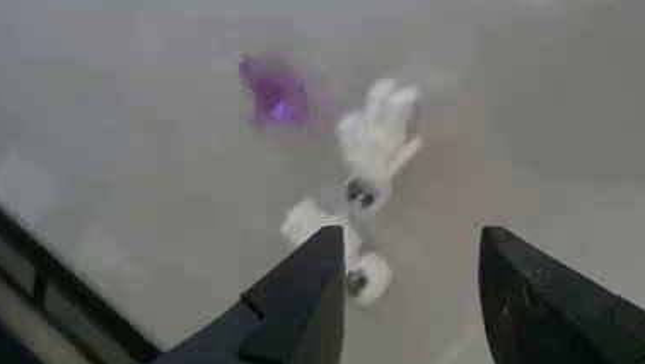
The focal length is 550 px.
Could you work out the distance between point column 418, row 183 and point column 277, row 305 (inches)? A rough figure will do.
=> 3 inches.
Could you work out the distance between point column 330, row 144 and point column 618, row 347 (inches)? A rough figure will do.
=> 4 inches.
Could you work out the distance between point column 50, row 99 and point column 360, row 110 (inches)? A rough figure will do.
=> 5 inches.
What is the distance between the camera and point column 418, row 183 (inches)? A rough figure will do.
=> 6 inches.
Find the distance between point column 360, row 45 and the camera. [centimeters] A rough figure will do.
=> 14 centimeters.
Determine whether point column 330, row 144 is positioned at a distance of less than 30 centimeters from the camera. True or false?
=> True.
